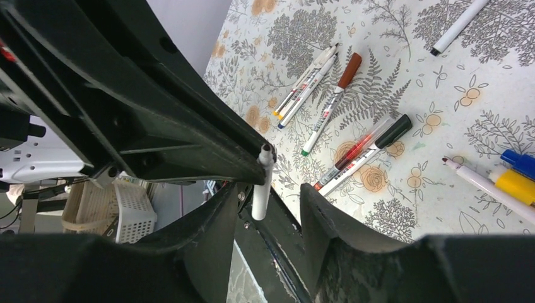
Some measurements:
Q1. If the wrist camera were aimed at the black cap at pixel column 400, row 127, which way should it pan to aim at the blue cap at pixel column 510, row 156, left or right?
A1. right

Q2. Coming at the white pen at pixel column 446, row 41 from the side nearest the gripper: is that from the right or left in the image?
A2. left

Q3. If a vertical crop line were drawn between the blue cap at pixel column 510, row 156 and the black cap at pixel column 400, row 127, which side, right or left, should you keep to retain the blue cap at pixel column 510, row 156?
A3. right

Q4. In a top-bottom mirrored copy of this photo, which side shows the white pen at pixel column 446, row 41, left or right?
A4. right

